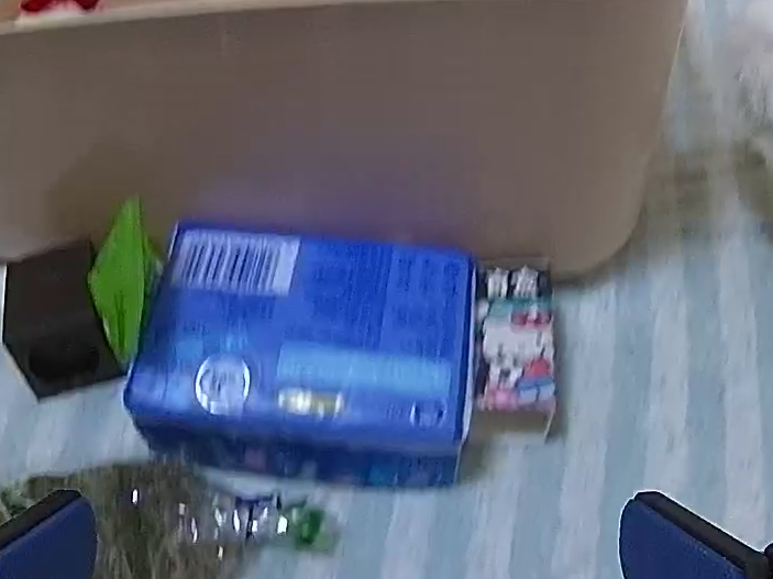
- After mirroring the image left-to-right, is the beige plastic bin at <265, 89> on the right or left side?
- right
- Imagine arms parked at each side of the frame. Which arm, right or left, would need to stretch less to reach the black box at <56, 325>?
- left
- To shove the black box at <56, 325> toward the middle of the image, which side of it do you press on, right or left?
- left
